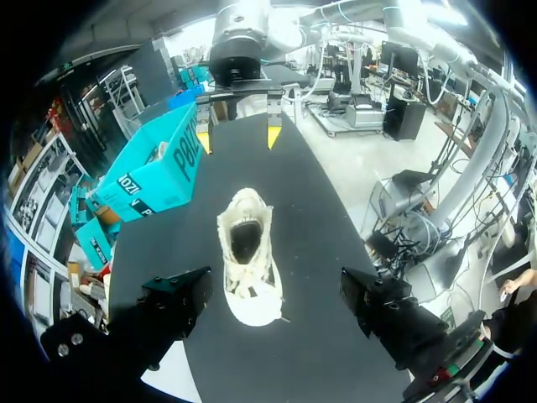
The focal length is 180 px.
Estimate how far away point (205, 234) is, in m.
0.38
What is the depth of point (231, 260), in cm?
24.5
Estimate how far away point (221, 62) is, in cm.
16.6
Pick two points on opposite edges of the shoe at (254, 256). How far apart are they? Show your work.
Actual size ≈ 7.2 cm
Opposite edges: (223, 260), (272, 254)
Apparent size = √((272 − 223)² + (260 − 254)²) = 49 px
